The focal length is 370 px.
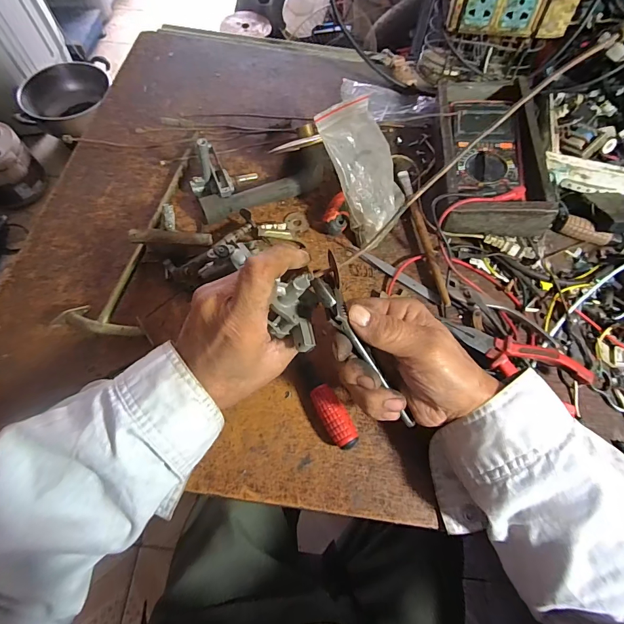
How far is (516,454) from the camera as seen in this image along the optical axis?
0.262 m

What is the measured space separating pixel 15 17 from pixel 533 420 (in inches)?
77.39

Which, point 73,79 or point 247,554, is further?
point 73,79

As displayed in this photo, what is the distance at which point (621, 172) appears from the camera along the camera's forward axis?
1.439ft

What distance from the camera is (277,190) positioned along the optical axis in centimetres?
42.1

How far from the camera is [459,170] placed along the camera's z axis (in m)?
0.427

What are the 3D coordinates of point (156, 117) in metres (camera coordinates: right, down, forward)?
(-0.198, -0.248, 0.475)

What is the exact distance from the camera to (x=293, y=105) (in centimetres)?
50.8

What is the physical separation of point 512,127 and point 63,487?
56.0 cm

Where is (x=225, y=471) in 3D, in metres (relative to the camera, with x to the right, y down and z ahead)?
(-0.074, 0.136, 0.319)

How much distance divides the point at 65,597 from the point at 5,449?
11.7 centimetres

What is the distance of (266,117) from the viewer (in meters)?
0.494

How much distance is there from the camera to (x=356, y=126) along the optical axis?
37.5 centimetres

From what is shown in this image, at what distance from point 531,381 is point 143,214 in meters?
0.413

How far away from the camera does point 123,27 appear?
1.825 meters

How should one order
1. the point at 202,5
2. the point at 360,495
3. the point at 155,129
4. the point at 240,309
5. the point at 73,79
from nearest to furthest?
the point at 240,309 < the point at 360,495 < the point at 155,129 < the point at 73,79 < the point at 202,5

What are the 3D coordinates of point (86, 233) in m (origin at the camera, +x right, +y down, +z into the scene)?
(-0.243, -0.084, 0.402)

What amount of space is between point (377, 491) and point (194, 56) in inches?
23.85

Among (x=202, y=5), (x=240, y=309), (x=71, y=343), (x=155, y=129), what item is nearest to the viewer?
(x=240, y=309)

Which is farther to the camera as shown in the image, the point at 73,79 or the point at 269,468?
the point at 73,79

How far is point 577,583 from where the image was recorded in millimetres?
255

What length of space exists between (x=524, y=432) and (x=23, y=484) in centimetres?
34.4

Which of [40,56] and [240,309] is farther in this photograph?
[40,56]
